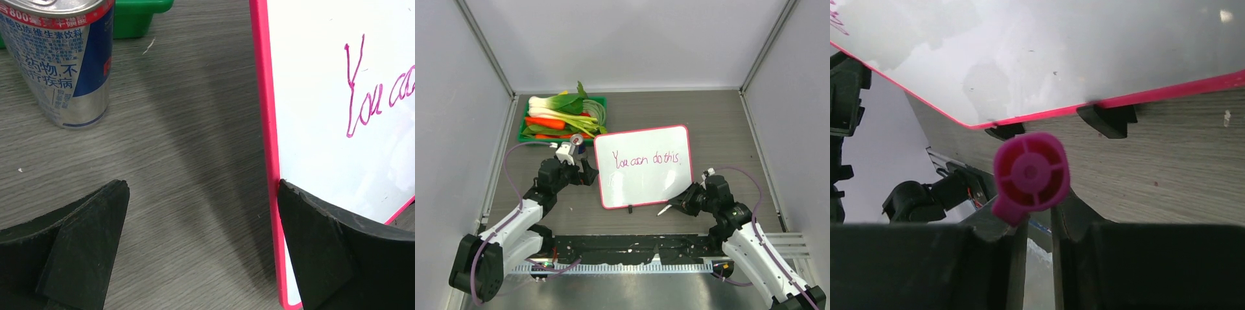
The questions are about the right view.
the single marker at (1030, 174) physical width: 0.018 meters.
